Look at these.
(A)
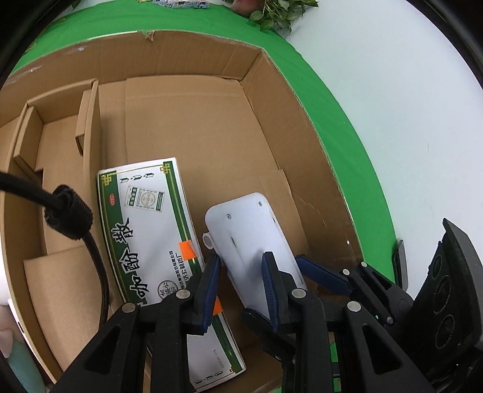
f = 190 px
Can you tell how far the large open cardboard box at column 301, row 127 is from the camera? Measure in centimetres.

18.9 centimetres

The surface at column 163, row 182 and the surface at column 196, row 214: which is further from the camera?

The surface at column 196, row 214

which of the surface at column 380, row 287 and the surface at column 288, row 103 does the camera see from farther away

The surface at column 288, row 103

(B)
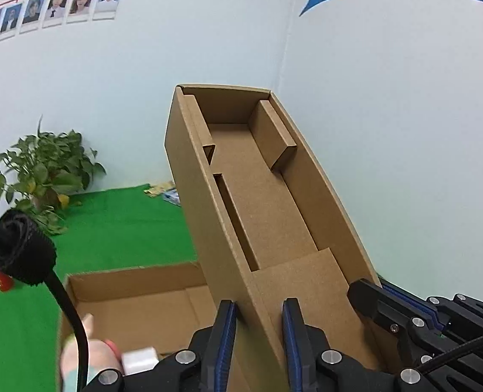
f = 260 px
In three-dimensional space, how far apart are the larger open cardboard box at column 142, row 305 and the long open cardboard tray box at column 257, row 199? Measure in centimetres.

52.0 centimetres

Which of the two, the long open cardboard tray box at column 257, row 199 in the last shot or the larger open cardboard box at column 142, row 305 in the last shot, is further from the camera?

The larger open cardboard box

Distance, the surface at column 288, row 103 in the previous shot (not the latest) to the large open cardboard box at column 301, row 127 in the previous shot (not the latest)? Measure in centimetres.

3.7 centimetres

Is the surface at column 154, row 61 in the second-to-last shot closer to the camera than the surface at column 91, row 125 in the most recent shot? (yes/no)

Yes

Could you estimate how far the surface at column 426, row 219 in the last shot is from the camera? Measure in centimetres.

60.7 centimetres

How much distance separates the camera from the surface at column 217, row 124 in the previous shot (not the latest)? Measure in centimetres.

21.3 centimetres

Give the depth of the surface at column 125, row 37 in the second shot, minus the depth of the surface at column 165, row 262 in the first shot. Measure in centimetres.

83.6 centimetres

